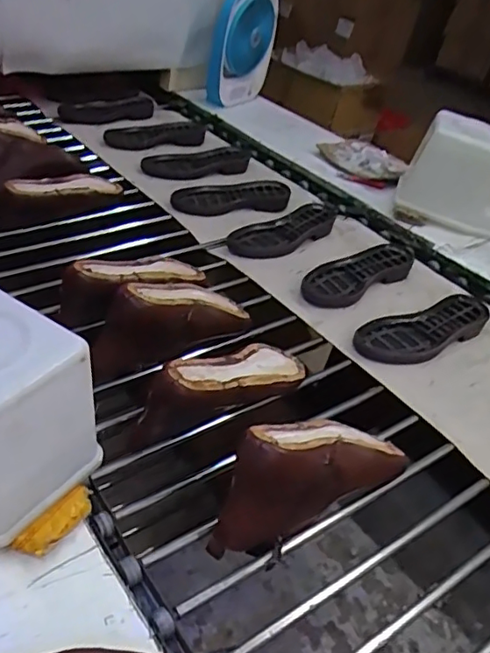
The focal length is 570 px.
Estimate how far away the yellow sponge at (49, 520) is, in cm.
54.1
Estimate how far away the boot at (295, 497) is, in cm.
62.2
